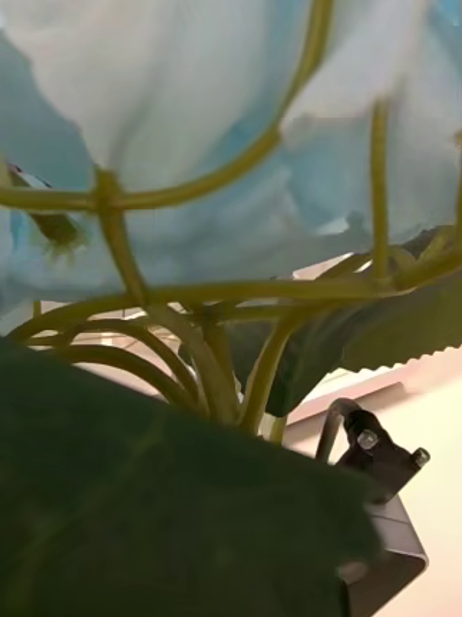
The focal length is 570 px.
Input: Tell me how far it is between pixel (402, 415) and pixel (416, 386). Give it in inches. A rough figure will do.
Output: 2 inches
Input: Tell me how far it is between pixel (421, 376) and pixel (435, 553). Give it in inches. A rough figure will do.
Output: 10 inches
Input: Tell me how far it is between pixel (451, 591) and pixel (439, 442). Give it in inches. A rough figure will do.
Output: 7 inches
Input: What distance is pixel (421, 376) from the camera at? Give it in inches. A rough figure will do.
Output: 27 inches
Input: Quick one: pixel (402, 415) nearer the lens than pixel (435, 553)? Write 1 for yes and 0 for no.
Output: 0
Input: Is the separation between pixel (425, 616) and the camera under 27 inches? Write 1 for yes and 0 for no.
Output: 1
